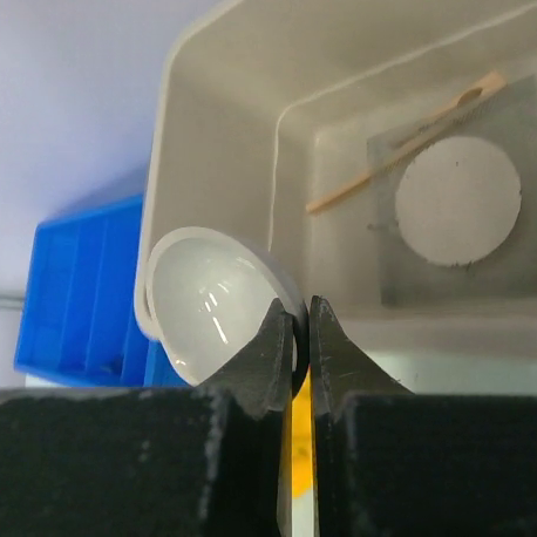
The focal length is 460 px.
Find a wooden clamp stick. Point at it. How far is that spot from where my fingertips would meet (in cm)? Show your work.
Where the fingertips would meet: pixel (302, 310), depth ≈ 14.9 cm
Wooden clamp stick: pixel (493, 82), depth ≈ 30.3 cm
Ahead = object depth − fingertip depth = 30.3 − 14.9 = 15.4 cm
Right of the fingertips ≈ 12.5 cm
Down from the fingertips ≈ -13.4 cm
Straight-line distance = √(ahead² + right² + down²) = √(15.4² + 12.5² + (-13.4)²) = 23.9 cm
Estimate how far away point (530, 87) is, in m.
0.289
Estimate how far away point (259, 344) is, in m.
0.102
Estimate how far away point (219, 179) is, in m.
0.339
